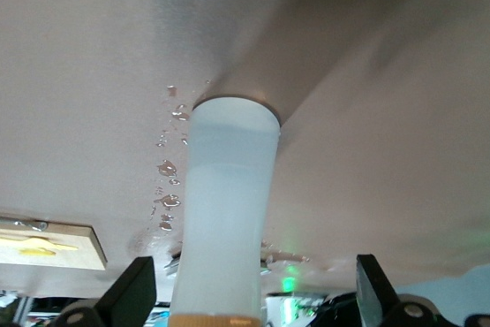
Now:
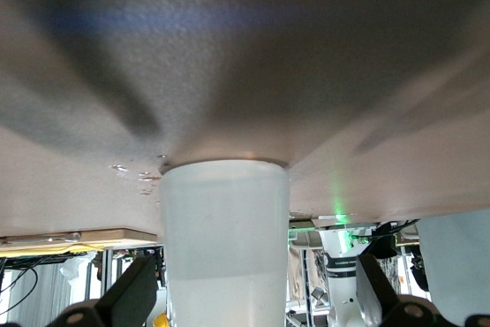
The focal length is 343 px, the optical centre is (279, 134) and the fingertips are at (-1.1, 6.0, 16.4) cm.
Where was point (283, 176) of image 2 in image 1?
[276, 135]
